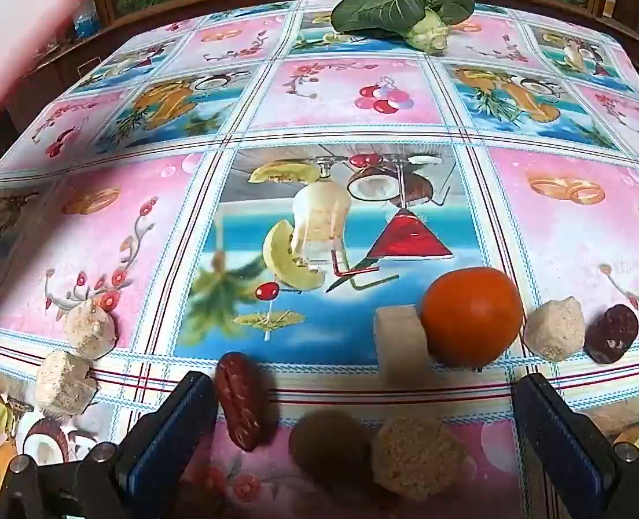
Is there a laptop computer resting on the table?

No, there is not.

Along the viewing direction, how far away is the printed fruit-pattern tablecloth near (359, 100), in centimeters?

22.7

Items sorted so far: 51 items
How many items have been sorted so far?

51 items

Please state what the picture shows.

The picture shows a robot gripper's black fingers above a table with a patterned cloth and various small food-like items on it.

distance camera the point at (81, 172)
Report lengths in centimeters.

21.8

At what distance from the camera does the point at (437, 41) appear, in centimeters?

27.0

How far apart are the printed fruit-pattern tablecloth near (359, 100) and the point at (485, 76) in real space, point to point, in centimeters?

12.9

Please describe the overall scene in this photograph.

A table is covered with a colourful cloth printed with drinks, fruit and flowers in pink and blue panels. An orange round fruit or vegetable, several pale chunks and some dark brown items lie on it, with a leafy green vegetable at the far side. Two black gripper fingers are visible in the foreground.

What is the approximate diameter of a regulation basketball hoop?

A regulation basketball hoop has an inside diameter of about 45 centimetres, or 18 inches.

